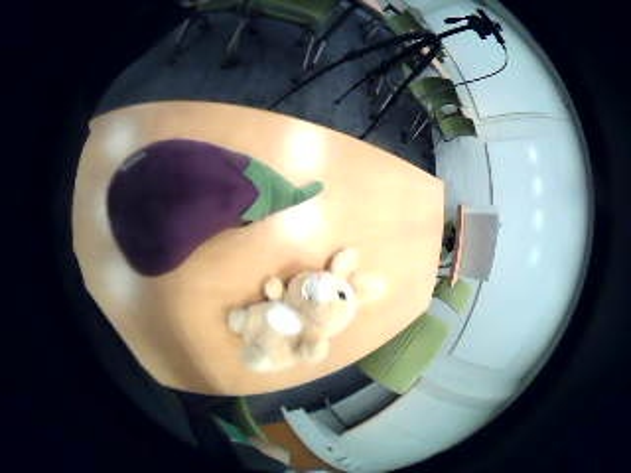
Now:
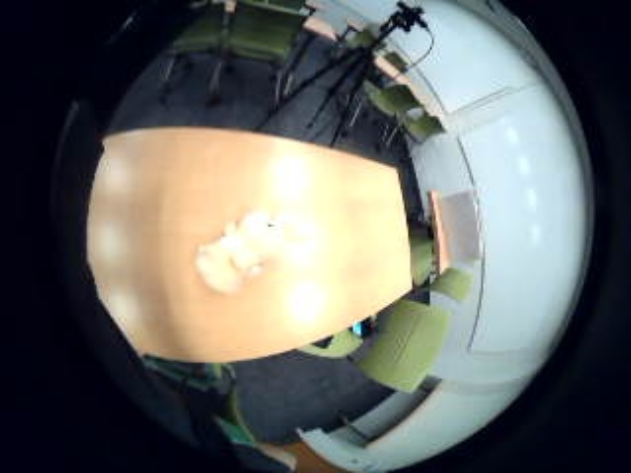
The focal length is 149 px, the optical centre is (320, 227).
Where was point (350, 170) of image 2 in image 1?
[411, 185]
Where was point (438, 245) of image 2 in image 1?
[456, 259]
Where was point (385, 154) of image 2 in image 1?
[410, 144]
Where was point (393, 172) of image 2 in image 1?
[440, 187]
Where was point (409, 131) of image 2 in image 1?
[439, 126]
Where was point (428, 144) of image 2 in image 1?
[455, 144]
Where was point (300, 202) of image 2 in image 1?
[362, 232]
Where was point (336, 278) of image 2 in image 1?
[377, 312]
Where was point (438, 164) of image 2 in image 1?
[461, 166]
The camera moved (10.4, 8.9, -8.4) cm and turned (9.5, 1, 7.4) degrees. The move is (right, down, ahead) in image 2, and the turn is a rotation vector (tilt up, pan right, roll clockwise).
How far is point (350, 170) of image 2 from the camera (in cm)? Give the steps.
Match in image 1: (411, 185)
Lens distortion: too large to triangulate
Depth ≈ 39.0 cm
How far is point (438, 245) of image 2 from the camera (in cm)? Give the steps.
Match in image 1: (456, 259)
Lens distortion: too large to triangulate
Depth ≈ 68.0 cm
